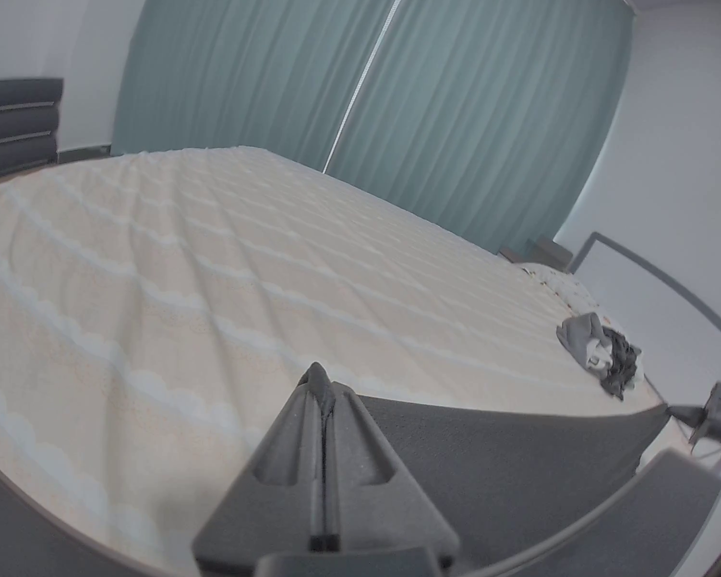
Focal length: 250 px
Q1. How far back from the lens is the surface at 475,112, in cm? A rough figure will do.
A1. 120

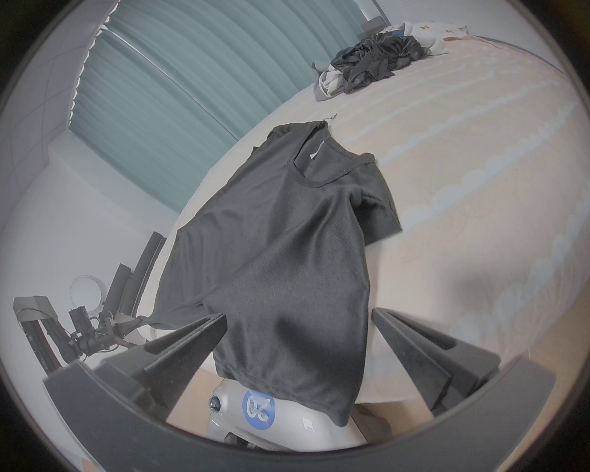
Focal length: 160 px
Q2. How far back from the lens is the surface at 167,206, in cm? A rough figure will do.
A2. 215

